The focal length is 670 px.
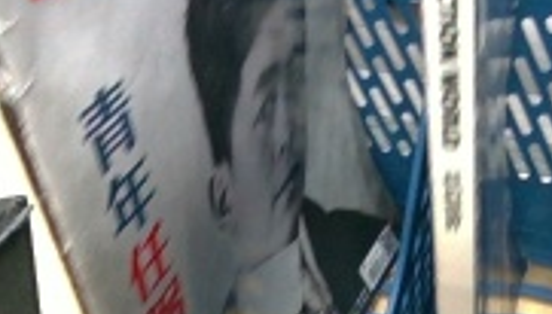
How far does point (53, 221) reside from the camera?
0.451ft

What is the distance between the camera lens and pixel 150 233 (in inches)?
6.59

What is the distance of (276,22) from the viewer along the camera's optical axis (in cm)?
23.9

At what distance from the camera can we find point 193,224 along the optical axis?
0.19 metres

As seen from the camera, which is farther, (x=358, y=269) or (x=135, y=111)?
(x=358, y=269)

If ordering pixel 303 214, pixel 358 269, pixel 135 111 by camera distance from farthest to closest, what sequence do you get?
pixel 358 269 > pixel 303 214 > pixel 135 111

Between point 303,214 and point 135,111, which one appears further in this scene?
point 303,214

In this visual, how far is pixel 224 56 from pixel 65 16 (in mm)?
72

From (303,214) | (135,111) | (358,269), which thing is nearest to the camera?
(135,111)

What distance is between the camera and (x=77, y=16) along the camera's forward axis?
0.447ft

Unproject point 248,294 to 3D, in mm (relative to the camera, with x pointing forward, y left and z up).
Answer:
(237, 10, -50)

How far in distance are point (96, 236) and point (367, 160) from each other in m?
0.22

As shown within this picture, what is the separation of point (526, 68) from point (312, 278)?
13.6 cm

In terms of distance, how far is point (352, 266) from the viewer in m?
0.32

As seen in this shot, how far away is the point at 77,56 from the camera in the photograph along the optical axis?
13.7cm

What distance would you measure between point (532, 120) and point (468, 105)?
0.23m

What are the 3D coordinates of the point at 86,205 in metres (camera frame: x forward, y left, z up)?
(0.144, 0.041, -0.011)

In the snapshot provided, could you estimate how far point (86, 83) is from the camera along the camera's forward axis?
5.53 inches

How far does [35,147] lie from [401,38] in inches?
8.70

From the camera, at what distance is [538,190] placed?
0.33 meters

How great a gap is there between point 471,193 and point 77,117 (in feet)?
0.26

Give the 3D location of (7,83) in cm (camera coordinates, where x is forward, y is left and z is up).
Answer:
(12.1, 4.9, 1.3)
